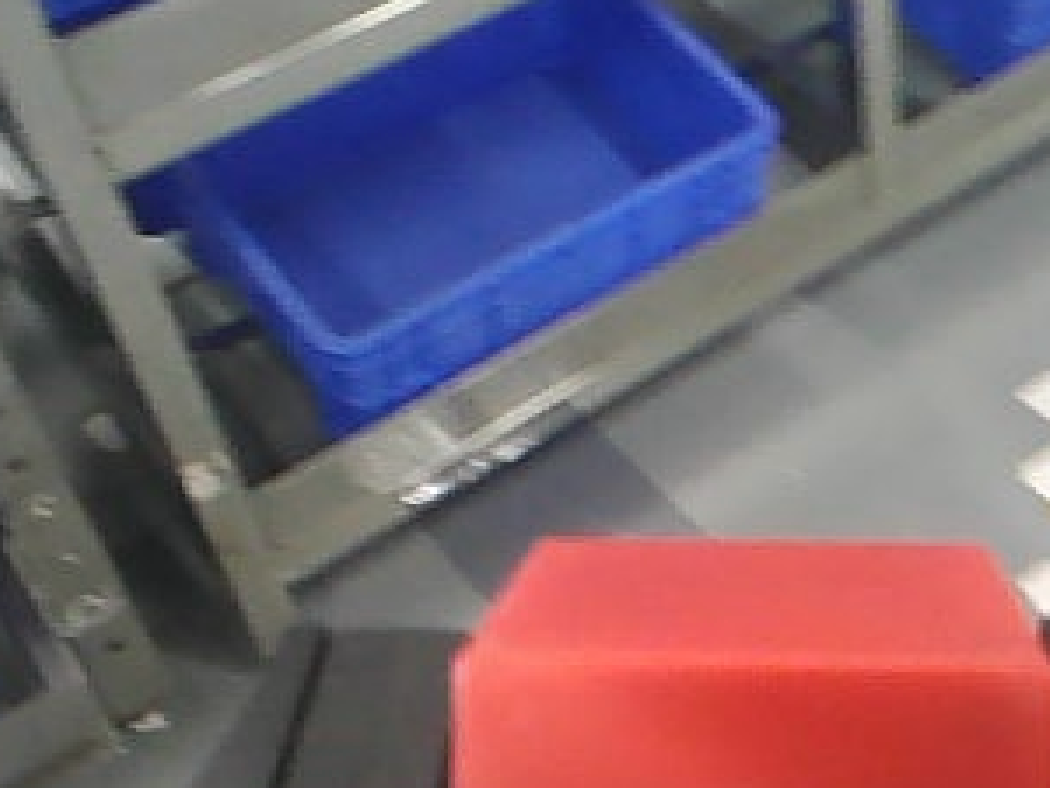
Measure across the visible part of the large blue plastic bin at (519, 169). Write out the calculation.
True size ≈ 43.2 cm
Opposite edges: (252, 303), (724, 67)
Size in pixels = √((724 - 252)² + (303 - 67)²) = 528 px
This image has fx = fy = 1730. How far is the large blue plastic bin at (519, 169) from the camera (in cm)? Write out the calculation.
Depth = focal length · true size / size in pixels = 1730 · 43.2 / 528 = 141.5 cm
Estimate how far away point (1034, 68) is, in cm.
159.0
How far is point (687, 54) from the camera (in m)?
1.474
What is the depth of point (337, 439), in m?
1.346
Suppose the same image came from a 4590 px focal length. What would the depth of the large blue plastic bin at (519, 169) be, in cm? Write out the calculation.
Depth = focal length · true size / size in pixels = 4590 · 43.2 / 528 = 375.5 cm
